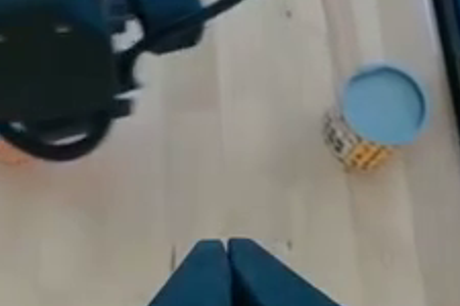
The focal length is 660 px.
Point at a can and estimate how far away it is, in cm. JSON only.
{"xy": [377, 119], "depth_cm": 48.3}
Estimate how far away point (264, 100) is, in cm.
54.6
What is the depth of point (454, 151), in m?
0.536
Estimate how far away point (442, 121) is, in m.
0.545
